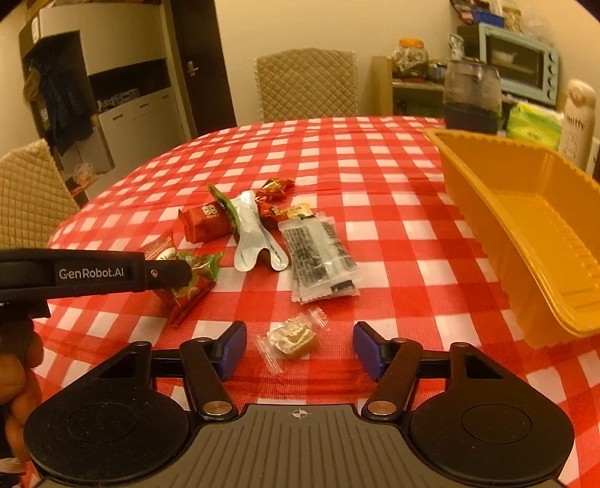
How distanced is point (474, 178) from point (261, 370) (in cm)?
19.9

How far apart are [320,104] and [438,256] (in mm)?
1060

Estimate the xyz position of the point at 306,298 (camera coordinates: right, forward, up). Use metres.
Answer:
(0.005, 0.179, -0.025)

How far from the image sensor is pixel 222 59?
2.35m

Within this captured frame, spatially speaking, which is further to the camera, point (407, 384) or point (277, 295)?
point (277, 295)

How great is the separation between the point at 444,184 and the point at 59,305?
0.45 m

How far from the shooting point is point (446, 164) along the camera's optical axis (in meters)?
0.25

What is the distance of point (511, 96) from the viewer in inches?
29.98

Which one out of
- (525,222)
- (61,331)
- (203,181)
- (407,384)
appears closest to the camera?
(407,384)

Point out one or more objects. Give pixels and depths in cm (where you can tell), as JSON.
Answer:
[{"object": "clear seaweed pack", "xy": [319, 255]}, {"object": "empty orange tray", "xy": [525, 225], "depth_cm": 22.6}, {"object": "clear-wrapped tan candy", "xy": [291, 336]}, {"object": "red packet", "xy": [204, 222], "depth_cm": 25.0}]

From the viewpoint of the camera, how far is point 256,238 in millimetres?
223

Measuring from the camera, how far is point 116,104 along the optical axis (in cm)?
186.9

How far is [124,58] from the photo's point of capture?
1655 mm

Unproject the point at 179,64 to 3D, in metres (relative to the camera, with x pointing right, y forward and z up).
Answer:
(-1.325, 2.349, 2.164)

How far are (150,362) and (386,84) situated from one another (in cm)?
112.2

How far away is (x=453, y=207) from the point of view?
26.0 cm

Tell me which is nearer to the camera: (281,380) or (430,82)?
(281,380)

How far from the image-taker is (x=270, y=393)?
0.14 m
